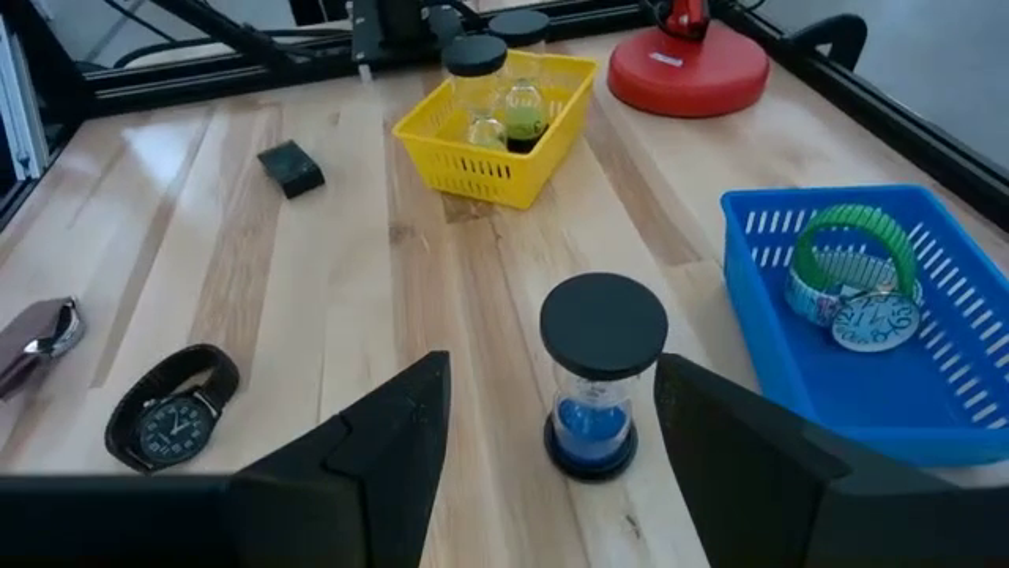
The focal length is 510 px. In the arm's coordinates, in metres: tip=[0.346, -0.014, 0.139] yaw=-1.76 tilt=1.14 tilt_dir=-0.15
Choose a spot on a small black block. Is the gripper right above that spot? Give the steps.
Small black block: pixel (292, 168)
Going straight down, the gripper lands: below the image
Offset right in the image ≈ -0.200 m
Offset up in the image ≈ 0.304 m
Image right, in the arm's axes = (cos(yaw), sin(yaw)) = (cos(-1.76), sin(-1.76)) = (-0.188, -0.982)
Image up, in the arm's axes = (-sin(yaw), cos(yaw)) = (0.982, -0.188)
Move = offset right × image right + offset up × image up = -0.200 × (-0.188, -0.982) + 0.304 × (0.982, -0.188) = (0.336, 0.139) m
New position = tip + move = (0.346, -0.014) + (0.336, 0.139) = (0.682, 0.125) m
Distance to move = √(0.336² + 0.139²) = 0.364 m
Lined up (within 0.02 m)? 0.364 ≥ 0.02, so no
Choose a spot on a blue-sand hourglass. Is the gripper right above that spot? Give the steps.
Blue-sand hourglass: pixel (601, 376)
Going straight down, the gripper lands: below the image
Offset right in the image ≈ 0.018 m
Offset up in the image ≈ 0.038 m
Image right, in the arm's axes = (cos(yaw), sin(yaw)) = (cos(-1.76), sin(-1.76)) = (-0.188, -0.982)
Image up, in the arm's axes = (-sin(yaw), cos(yaw)) = (0.982, -0.188)
Move = offset right × image right + offset up × image up = 0.018 × (-0.188, -0.982) + 0.038 × (0.982, -0.188) = (0.034, -0.025) m
New position = tip + move = (0.346, -0.014) + (0.034, -0.025) = (0.380, -0.039) m
Distance to move = √(0.034² + (-0.025)²) = 0.042 m
Lined up (within 0.02 m)? 0.042 ≥ 0.02, so no
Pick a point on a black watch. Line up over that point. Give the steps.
Black watch: pixel (167, 406)
Going straight down, the gripper lands: below the image
Offset right in the image ≈ -0.191 m
Offset up in the image ≈ 0.073 m
Image right, in the arm's axes = (cos(yaw), sin(yaw)) = (cos(-1.76), sin(-1.76)) = (-0.188, -0.982)
Image up, in the arm's axes = (-sin(yaw), cos(yaw)) = (0.982, -0.188)
Move = offset right × image right + offset up × image up = -0.191 × (-0.188, -0.982) + 0.073 × (0.982, -0.188) = (0.108, 0.174) m
New position = tip + move = (0.346, -0.014) + (0.108, 0.174) = (0.454, 0.160) m
Distance to move = √(0.108² + 0.174²) = 0.205 m
Lined up before moving (within 0.02 m)? 0.205 ≥ 0.02, so no
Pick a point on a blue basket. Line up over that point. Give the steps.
Blue basket: pixel (930, 401)
Going straight down, the gripper lands: below the image
Offset right in the image ≈ 0.191 m
Offset up in the image ≈ 0.076 m
Image right, in the arm's axes = (cos(yaw), sin(yaw)) = (cos(-1.76), sin(-1.76)) = (-0.188, -0.982)
Image up, in the arm's axes = (-sin(yaw), cos(yaw)) = (0.982, -0.188)
Move = offset right × image right + offset up × image up = 0.191 × (-0.188, -0.982) + 0.076 × (0.982, -0.188) = (0.039, -0.202) m
New position = tip + move = (0.346, -0.014) + (0.039, -0.202) = (0.385, -0.216) m
Distance to move = √(0.039² + (-0.202)²) = 0.206 m
Lined up before moving (within 0.02 m)? 0.206 ≥ 0.02, so no
